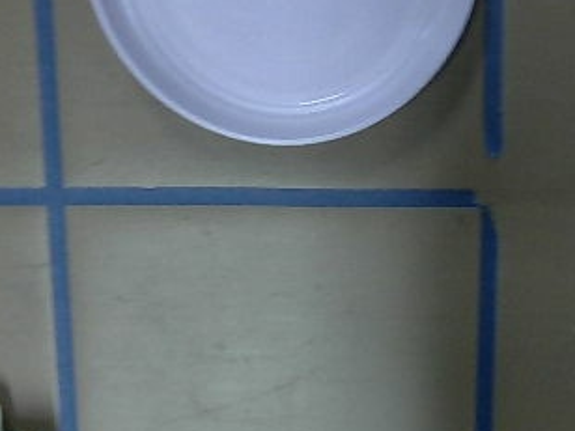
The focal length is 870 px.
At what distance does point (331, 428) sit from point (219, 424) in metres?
0.065

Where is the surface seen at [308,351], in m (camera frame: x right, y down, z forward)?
(0.012, 0.078, 0.490)

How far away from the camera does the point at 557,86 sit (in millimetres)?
465

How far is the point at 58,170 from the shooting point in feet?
1.614

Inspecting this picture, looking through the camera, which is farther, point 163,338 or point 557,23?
point 163,338

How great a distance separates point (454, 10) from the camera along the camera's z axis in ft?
1.469

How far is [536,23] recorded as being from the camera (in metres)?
0.463

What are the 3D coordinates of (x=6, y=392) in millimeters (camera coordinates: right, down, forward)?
(-160, 102, 507)

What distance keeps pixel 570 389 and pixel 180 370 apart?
0.735 ft

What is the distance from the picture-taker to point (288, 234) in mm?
485

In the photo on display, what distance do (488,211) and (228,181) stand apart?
14.4 cm

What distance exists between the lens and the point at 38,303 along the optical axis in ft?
1.641

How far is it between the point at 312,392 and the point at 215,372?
0.057 metres

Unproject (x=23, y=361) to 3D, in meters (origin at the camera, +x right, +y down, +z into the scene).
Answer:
(-0.149, 0.083, 0.504)

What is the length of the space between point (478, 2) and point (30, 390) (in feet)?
1.083

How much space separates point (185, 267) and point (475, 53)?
19.8cm

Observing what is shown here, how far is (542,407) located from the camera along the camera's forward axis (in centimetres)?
48.2

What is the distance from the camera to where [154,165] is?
1.599 feet

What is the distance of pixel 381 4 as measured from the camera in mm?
462
